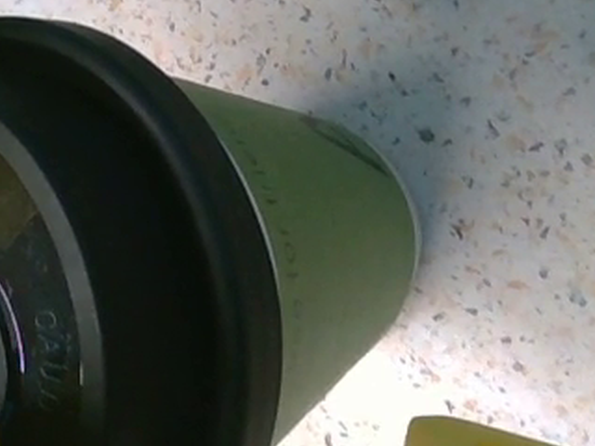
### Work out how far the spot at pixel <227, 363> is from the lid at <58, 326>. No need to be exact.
About 20 mm

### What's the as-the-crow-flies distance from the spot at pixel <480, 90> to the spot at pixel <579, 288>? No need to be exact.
About 50 mm

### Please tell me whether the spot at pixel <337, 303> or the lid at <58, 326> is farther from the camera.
The spot at pixel <337, 303>

